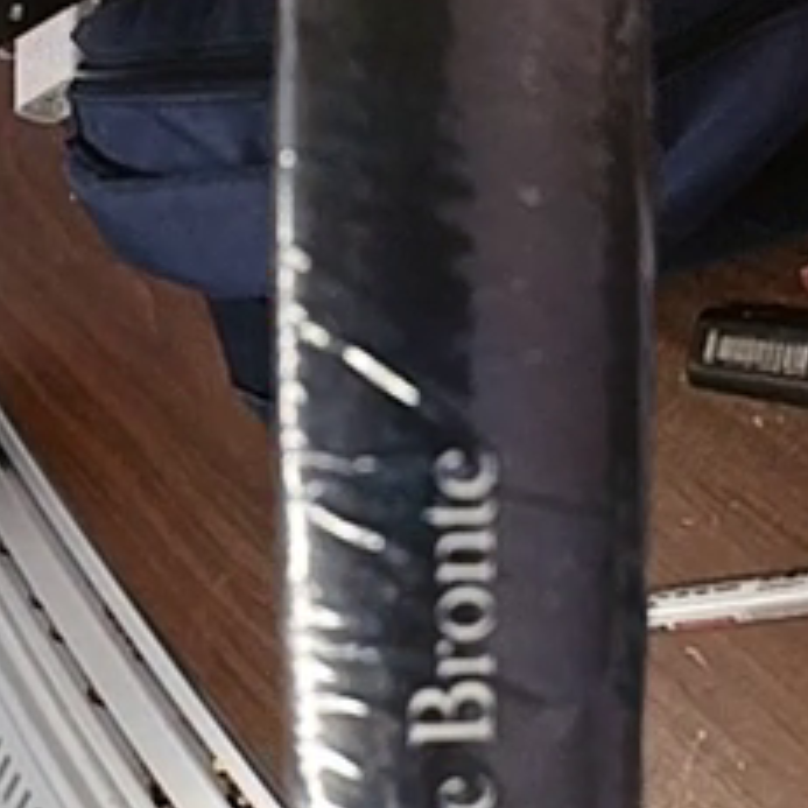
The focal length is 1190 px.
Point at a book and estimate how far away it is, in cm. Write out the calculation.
Position in the image: (463, 459)
Endpoints: (273, 429), (647, 415)
Apparent span = √((647 − 273)² + (429 − 415)²) = 374 px
True span ≈ 1.8 cm
Distance = focal length × true span ÷ apparent span = 1190 × 1.8 ÷ 374 = 5.7 cm
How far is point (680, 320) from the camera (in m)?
0.356
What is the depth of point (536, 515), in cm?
5.6
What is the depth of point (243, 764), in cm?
41.2
